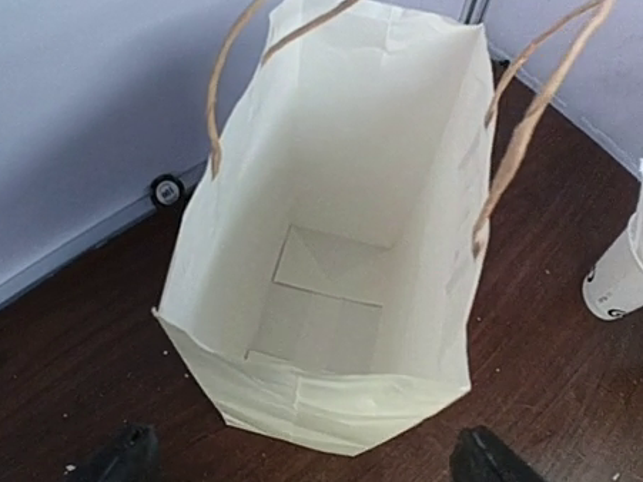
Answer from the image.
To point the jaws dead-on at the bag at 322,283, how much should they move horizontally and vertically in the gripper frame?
Right 0.6 inches, then down 6.6 inches.

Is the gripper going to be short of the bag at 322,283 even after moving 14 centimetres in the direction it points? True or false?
True.

